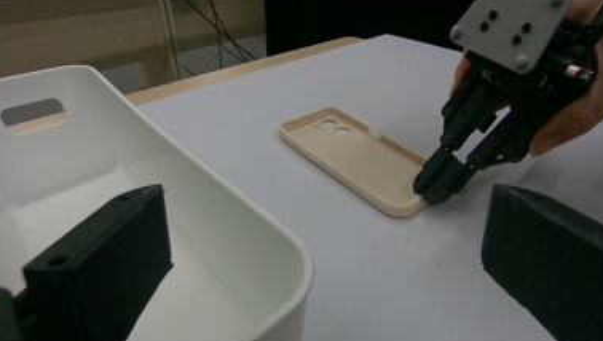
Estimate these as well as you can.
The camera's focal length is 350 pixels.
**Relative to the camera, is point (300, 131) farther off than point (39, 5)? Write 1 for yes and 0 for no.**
0

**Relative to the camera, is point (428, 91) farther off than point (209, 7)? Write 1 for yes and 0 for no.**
0

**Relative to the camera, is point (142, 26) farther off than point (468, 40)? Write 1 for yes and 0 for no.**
1

